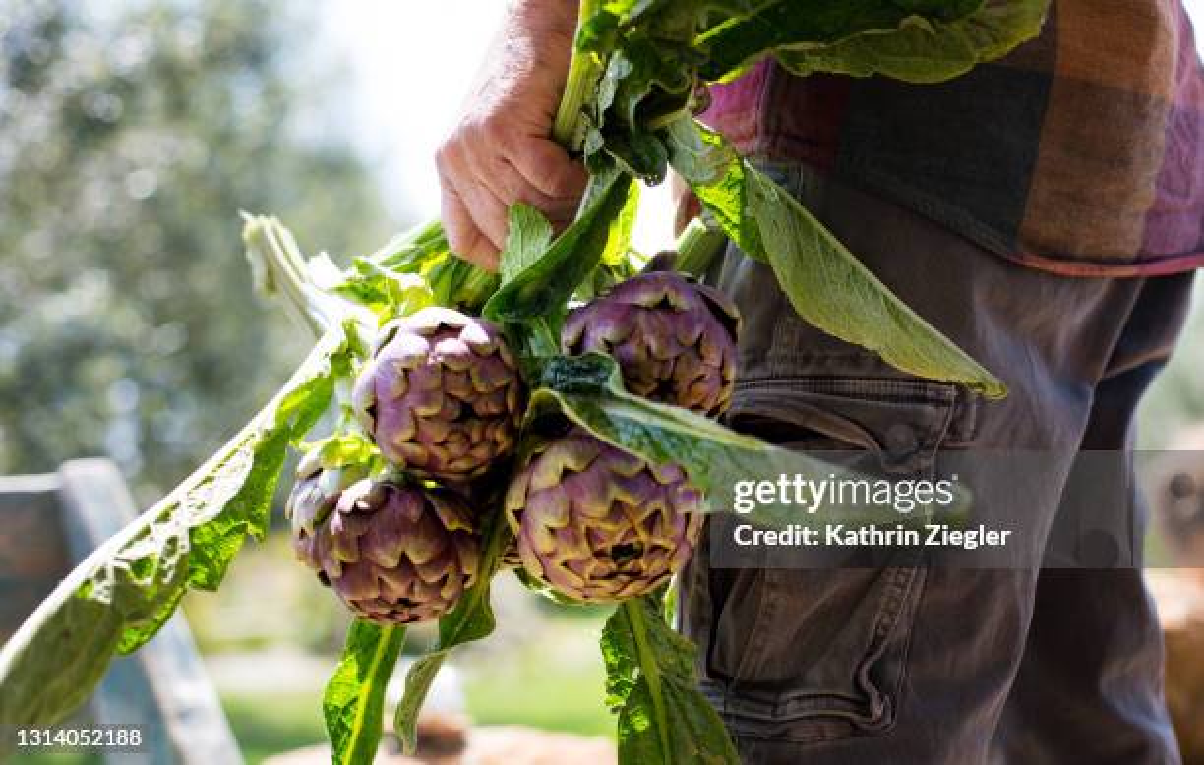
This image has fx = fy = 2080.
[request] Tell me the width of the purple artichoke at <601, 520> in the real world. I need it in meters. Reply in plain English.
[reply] About 0.087 m across.
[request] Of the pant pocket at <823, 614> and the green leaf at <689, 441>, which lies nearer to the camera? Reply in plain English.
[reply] The green leaf, it seems.
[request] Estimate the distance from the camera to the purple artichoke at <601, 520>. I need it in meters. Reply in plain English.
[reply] Looks like 0.925 m.
